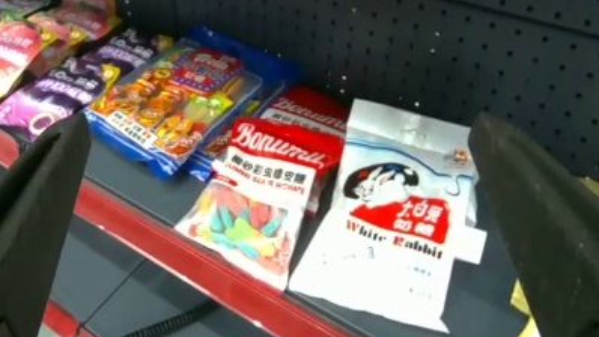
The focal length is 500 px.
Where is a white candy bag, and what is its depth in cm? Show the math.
Pixel: (383, 250)
Endpoints: (335, 198), (468, 234)
Apparent span = √((468 - 335)² + (234 - 198)²) = 138 px
Real span ≈ 12.6 cm
Depth = focal length × real span / apparent span = 500 × 12.6 / 138 = 45.7 cm
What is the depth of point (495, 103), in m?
0.55
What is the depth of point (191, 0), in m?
0.71
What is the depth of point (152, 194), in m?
0.54
